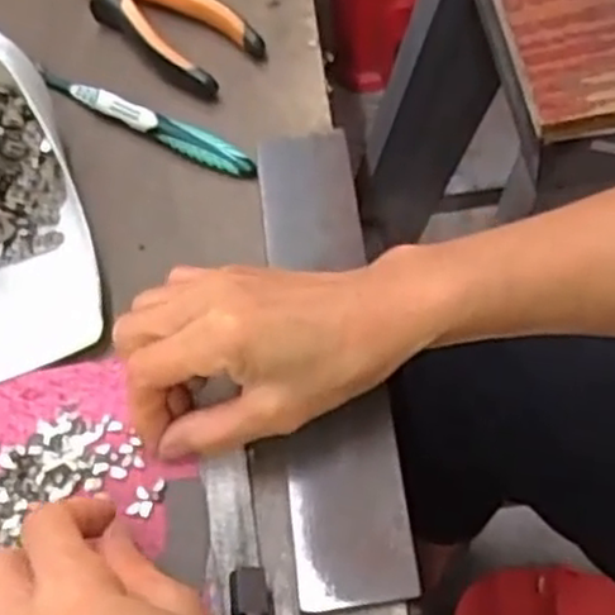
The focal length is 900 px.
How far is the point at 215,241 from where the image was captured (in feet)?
1.556

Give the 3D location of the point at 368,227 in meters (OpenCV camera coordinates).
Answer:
(0.076, -0.100, 1.113)

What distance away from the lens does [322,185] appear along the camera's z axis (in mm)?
468

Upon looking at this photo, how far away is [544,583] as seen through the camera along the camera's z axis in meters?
0.996

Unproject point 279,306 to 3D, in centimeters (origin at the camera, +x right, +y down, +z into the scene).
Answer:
(-1.2, 0.0, 36.4)

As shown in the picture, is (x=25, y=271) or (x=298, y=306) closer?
(x=298, y=306)

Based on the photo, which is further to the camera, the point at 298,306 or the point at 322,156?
the point at 322,156

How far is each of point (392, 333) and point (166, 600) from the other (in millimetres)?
136

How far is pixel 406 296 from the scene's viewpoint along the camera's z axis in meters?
0.376

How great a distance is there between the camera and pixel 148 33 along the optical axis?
1.723ft

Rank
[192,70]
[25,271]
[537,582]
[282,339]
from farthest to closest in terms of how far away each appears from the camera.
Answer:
[537,582]
[192,70]
[25,271]
[282,339]

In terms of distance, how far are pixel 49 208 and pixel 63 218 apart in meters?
0.010

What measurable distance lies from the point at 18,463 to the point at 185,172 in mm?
182

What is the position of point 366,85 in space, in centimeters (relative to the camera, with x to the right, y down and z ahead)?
(9.5, -36.2, 145.9)

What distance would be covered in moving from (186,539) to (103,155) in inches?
9.19

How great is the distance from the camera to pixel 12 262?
466mm

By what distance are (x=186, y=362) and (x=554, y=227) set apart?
17.1 centimetres

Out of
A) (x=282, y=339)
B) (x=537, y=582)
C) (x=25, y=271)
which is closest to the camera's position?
(x=282, y=339)

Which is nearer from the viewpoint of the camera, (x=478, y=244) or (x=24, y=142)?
(x=478, y=244)

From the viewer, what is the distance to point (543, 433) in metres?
0.603

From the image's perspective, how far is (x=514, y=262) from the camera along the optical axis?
38.0 centimetres

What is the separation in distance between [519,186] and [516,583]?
54.8 cm

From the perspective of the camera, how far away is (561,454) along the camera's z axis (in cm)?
60.0
